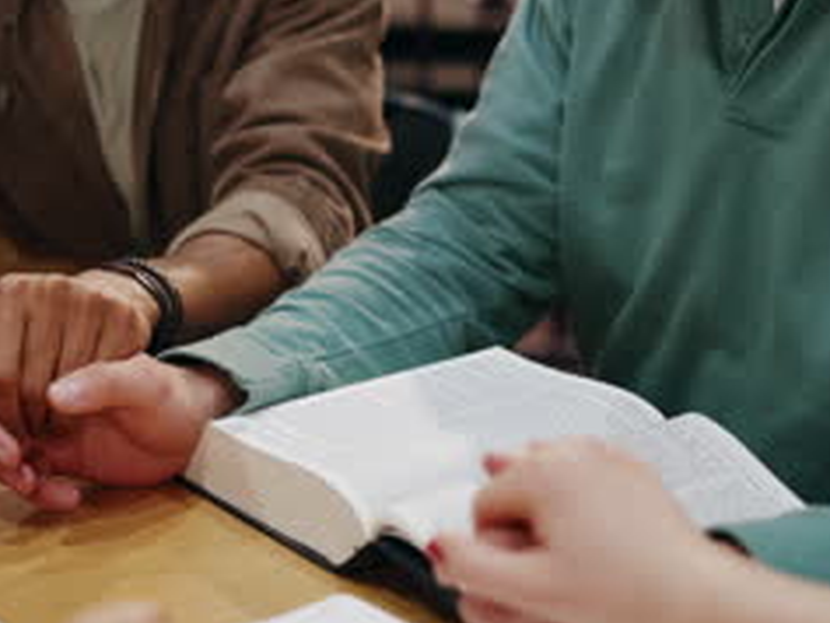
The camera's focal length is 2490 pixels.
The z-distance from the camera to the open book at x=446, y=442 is 1.21 m.
